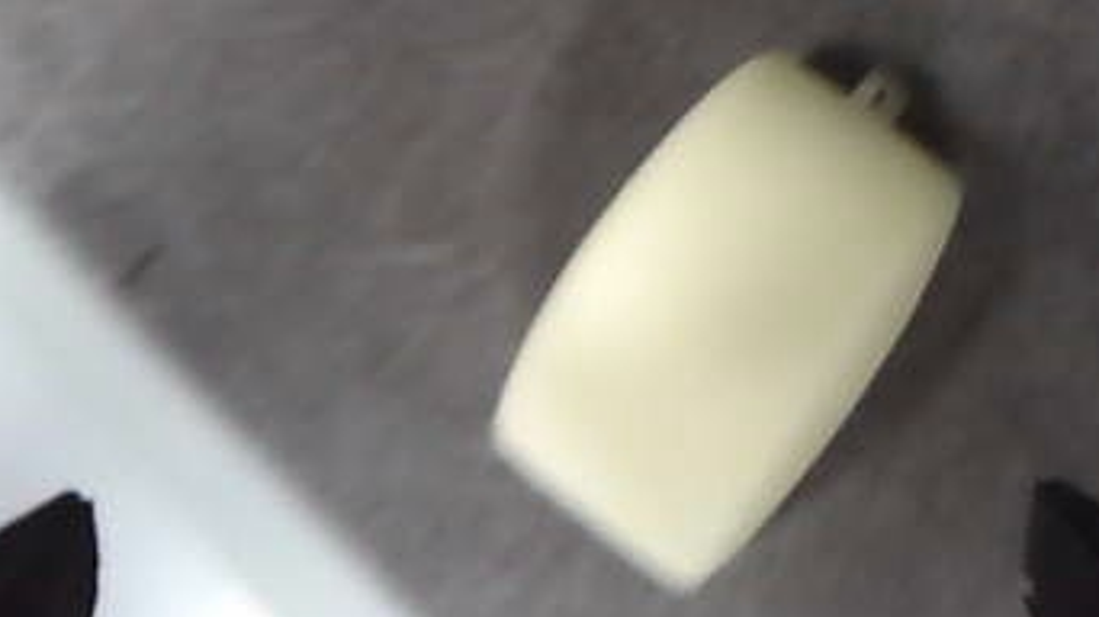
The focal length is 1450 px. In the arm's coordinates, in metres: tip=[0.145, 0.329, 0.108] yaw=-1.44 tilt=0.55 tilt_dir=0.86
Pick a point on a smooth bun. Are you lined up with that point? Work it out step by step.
Smooth bun: pixel (724, 313)
Spot straight below the gripper: (704, 466)
Gap right in the image ~ 0.001 m
Gap up in the image ~ 0.017 m
Image right, in the arm's axes = (cos(yaw), sin(yaw)) = (cos(-1.44), sin(-1.44)) = (0.130, -0.991)
Image up, in the arm's axes = (-sin(yaw), cos(yaw)) = (0.991, 0.130)
Move = gap right * image right + gap up * image up = 0.001 * (0.130, -0.991) + 0.017 * (0.991, 0.130) = (0.017, 0.001) m
Target = tip + move = (0.145, 0.329) + (0.017, 0.001) = (0.162, 0.330) m
Distance to move = sqrt(0.017**2 + 0.001**2) = 0.017 m
Lined up (within 0.02 m)? 0.017 < 0.02, so yes
